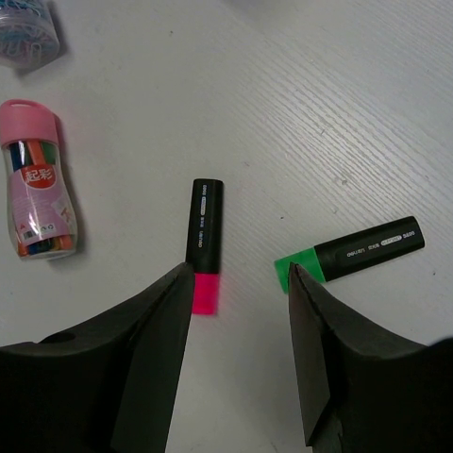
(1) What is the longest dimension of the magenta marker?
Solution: approx. 10.3 cm
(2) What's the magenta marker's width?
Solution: approx. 2.6 cm
